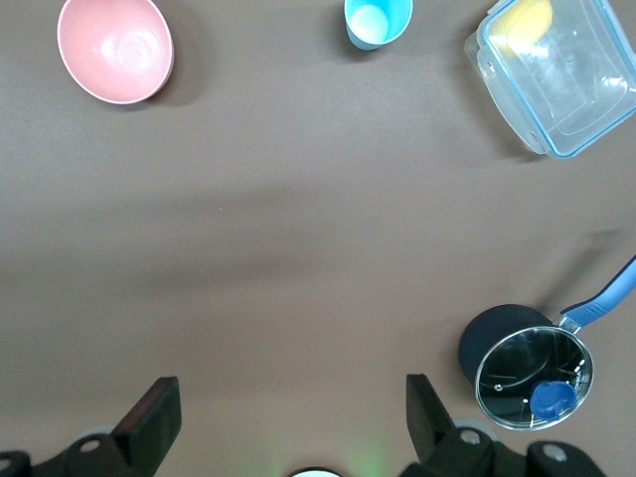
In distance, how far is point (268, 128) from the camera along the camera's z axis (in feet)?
1.763

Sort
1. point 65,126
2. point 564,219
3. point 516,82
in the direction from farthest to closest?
point 564,219 > point 65,126 > point 516,82

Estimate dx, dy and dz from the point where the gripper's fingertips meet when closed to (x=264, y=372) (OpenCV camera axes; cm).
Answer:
(-8.1, 15.8, 46.8)

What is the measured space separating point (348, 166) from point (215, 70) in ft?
0.733

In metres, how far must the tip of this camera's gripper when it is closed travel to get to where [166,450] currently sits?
0.054

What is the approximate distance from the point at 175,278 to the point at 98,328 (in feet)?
0.507

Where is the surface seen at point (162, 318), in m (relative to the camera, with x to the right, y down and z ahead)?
(-0.249, 0.124, 0.605)

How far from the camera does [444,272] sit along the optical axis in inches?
23.45

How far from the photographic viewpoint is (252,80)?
522 millimetres

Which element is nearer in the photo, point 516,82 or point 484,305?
point 516,82

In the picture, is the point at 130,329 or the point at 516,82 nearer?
the point at 516,82

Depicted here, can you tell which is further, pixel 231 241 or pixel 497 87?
pixel 231 241

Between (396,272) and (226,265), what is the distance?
0.260m

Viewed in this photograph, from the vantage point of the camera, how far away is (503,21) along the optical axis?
455 mm

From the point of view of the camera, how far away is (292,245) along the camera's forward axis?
580 millimetres

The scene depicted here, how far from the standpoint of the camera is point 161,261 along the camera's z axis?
0.582 m

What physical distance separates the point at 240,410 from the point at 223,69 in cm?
53.8

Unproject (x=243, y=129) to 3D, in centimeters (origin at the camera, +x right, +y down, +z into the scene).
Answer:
(-10.7, -15.4, 53.7)

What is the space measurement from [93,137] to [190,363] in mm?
372

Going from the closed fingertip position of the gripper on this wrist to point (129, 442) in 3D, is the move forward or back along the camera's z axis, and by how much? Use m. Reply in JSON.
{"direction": "back", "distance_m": 0.051}

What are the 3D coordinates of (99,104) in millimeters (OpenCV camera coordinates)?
(-304, -186, 525)

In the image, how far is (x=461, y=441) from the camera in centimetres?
10.2

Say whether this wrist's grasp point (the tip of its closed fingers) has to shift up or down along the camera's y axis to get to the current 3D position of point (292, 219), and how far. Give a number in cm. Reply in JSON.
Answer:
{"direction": "up", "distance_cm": 9.1}

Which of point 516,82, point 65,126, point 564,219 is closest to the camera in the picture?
point 516,82

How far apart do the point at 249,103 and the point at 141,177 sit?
7.42 inches

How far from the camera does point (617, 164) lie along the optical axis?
558 mm

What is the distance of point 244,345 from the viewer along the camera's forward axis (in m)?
0.619
